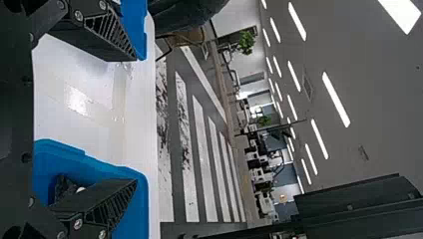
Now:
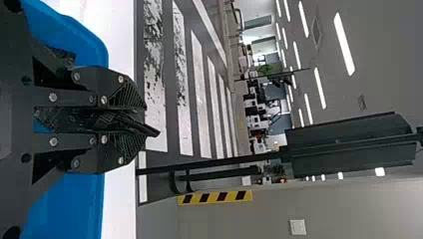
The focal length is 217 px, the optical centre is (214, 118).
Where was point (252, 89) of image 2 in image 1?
[253, 141]
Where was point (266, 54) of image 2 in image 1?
[263, 106]
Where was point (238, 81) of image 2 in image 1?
[239, 135]
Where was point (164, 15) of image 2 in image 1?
[168, 85]
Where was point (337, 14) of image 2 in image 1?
[324, 73]
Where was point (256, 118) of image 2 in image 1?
[260, 170]
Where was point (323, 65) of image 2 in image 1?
[319, 116]
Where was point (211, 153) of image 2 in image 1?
[218, 217]
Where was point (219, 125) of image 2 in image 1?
[224, 184]
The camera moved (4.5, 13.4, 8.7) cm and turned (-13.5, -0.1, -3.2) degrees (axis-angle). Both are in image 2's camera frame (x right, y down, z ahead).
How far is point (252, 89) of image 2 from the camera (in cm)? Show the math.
In image 1: (253, 141)
Lens distortion: small
Without the rotation = (253, 141) rotated by (13.5, 0.1, 3.2) degrees = (254, 92)
Parallax in y = 92 − 89 = 3 px, too small to triangulate
Depth ≈ 968.6 cm
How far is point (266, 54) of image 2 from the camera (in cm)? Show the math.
In image 1: (263, 106)
Lens distortion: small
Without the rotation = (263, 106) rotated by (13.5, 0.1, 3.2) degrees = (267, 56)
Parallax in y = 56 − 54 = 2 px, too small to triangulate
Depth ≈ 942.4 cm
